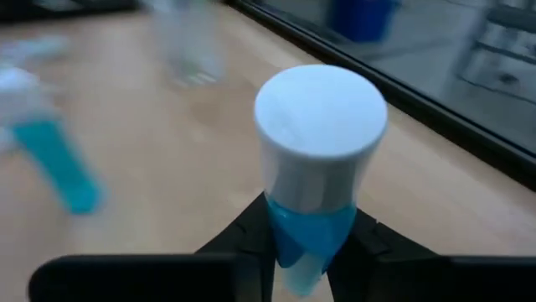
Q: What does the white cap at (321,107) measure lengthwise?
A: Approximately 0.031 m.
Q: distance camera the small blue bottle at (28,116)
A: Looks like 0.135 m.
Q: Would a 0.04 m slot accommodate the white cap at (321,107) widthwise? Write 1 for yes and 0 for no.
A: 1
